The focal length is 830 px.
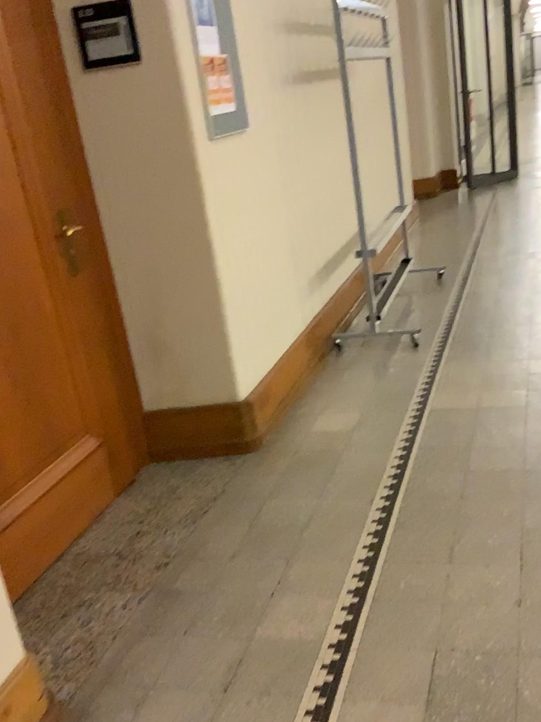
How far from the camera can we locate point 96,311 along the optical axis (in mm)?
3176

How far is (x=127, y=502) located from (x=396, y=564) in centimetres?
113

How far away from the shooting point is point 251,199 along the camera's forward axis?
3.68 meters

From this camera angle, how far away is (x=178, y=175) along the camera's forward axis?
10.3ft

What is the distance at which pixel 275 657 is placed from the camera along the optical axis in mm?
2133

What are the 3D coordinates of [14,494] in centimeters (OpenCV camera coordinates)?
(-81, 42, 264)

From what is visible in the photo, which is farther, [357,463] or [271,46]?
[271,46]

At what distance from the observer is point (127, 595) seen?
2.52m

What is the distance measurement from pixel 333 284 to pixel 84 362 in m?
2.12

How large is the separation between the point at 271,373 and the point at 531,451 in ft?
4.20

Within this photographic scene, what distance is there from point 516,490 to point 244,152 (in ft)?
5.98

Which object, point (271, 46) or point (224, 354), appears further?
point (271, 46)

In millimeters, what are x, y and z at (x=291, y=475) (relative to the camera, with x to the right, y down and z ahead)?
(79, 438, 3165)

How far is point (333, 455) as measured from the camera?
328 cm

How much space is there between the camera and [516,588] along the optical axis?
7.40ft

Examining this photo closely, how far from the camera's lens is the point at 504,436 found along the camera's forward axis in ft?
10.5

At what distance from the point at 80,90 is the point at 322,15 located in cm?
212

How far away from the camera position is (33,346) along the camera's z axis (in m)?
2.79

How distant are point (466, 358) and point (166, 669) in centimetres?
248

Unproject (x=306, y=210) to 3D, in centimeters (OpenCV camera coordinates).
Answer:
(19, -81, 449)
